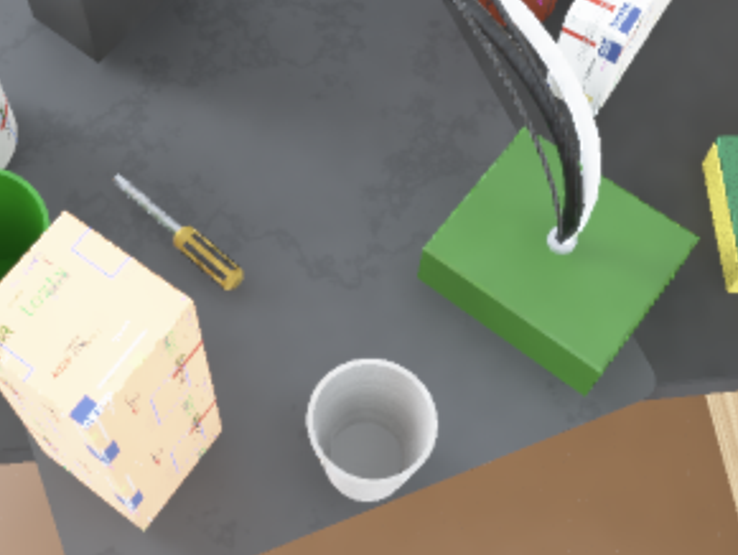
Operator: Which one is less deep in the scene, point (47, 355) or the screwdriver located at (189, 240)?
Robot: point (47, 355)
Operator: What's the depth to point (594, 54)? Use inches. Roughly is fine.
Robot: 31
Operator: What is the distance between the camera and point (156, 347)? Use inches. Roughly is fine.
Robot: 22
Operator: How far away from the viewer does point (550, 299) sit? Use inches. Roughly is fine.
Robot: 29
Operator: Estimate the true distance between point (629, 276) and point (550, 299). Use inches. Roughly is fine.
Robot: 2
